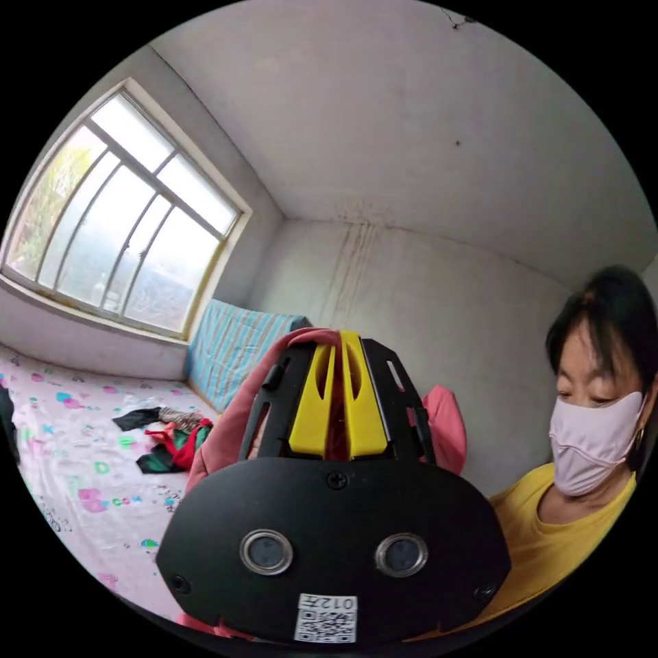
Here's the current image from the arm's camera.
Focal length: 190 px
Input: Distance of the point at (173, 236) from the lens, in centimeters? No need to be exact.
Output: From the lens, the point at (173, 236) is about 136cm away.
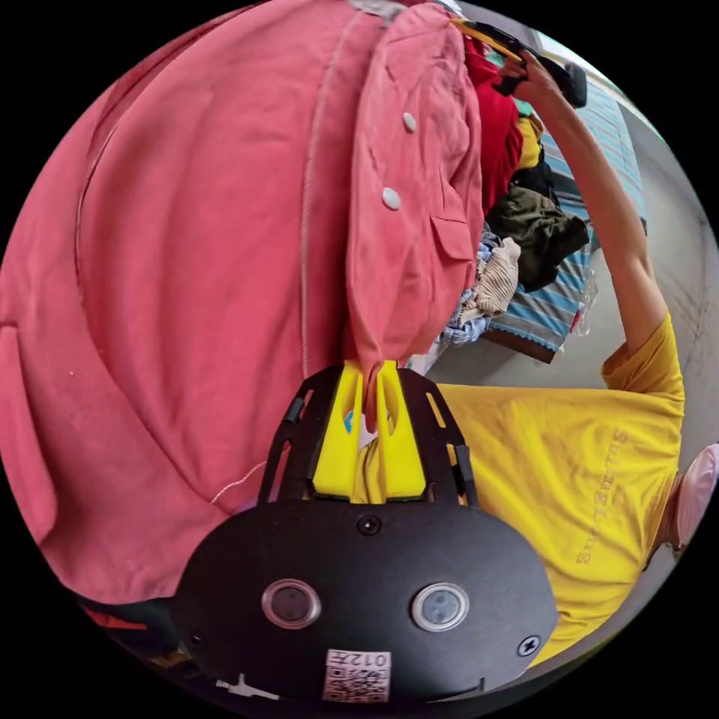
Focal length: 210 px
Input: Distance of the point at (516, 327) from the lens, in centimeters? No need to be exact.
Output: From the lens, the point at (516, 327) is about 98cm away.
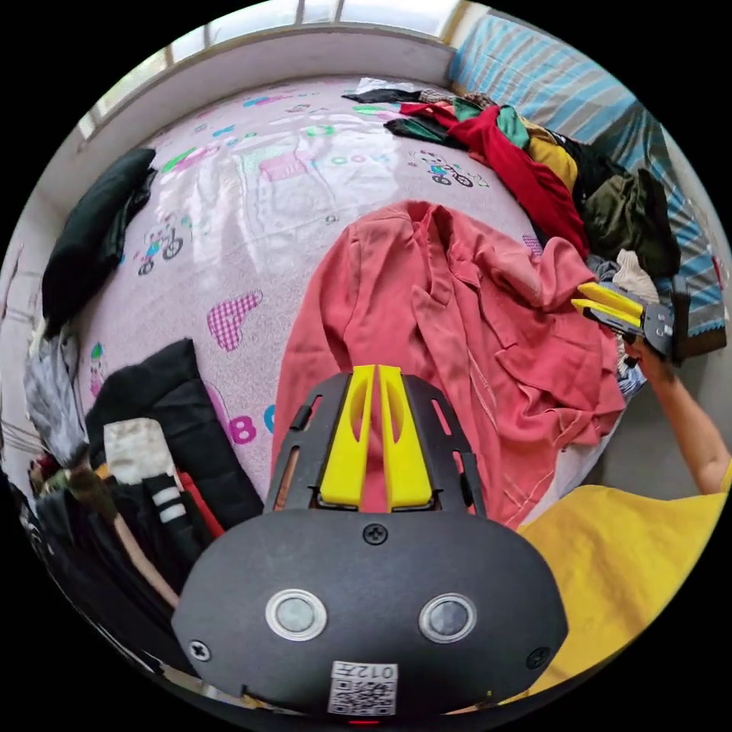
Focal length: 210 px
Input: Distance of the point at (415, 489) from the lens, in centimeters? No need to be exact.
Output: From the lens, the point at (415, 489) is about 6cm away.
